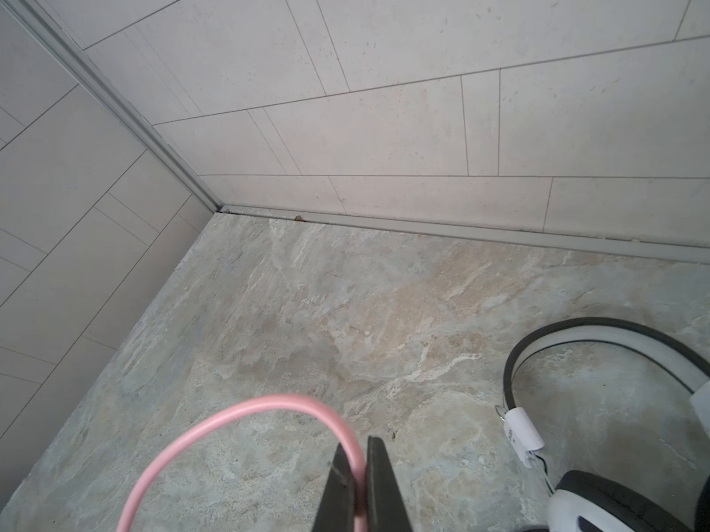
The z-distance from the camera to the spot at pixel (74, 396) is 0.608m.
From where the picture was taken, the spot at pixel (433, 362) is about 0.359m away.
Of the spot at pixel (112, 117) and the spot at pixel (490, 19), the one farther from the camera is the spot at pixel (112, 117).
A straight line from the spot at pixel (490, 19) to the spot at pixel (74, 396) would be 0.889m long.
